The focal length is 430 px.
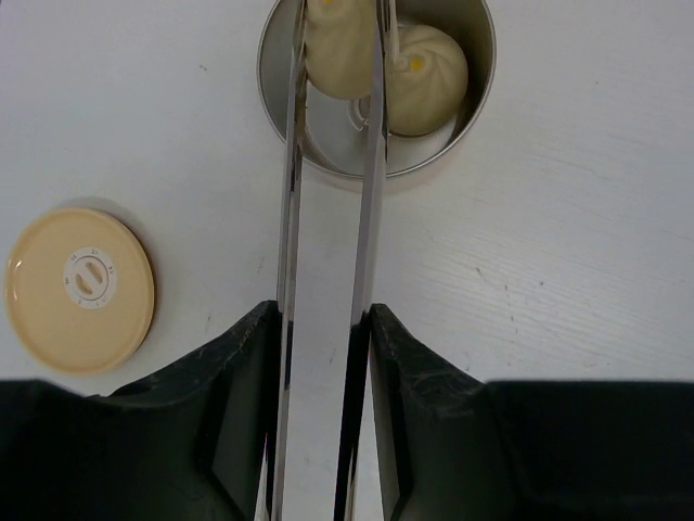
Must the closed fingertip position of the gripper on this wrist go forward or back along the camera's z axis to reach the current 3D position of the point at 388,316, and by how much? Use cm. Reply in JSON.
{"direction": "back", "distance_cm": 2.3}

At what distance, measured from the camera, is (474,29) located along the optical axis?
0.208 m

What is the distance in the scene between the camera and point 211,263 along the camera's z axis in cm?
28.7

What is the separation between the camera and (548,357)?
0.828ft

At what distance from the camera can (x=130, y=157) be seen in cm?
29.7

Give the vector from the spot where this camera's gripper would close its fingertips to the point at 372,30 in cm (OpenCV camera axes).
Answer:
(1.8, -10.6, 1.3)

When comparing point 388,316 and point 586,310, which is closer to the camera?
point 388,316

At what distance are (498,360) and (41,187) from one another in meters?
0.339

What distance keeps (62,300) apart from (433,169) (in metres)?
0.267

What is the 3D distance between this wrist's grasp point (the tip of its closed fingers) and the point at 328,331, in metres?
0.128

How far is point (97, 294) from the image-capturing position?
0.290 meters

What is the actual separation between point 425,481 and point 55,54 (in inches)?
14.83

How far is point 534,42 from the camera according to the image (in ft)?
0.827

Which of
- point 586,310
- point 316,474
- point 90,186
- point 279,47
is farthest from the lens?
point 90,186

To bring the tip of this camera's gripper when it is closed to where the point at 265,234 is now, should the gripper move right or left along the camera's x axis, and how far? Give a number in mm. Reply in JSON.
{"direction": "left", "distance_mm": 43}

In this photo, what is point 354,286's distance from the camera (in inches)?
10.67

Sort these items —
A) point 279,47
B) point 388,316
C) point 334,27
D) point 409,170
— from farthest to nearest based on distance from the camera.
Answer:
point 279,47
point 409,170
point 334,27
point 388,316

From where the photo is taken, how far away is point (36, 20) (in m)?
0.309

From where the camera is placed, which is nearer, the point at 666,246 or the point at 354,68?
the point at 354,68

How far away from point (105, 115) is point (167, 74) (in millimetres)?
55

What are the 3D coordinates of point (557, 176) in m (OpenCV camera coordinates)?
(0.130, -0.052, 0.251)

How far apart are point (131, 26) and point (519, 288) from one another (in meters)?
0.315

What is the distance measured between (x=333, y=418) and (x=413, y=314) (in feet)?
0.280

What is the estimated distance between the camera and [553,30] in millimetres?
250

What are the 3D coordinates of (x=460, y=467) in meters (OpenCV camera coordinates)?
(0.013, 0.022, 0.047)

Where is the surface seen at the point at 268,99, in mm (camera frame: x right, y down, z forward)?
(-36, -84, 216)

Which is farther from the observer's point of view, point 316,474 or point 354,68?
point 316,474
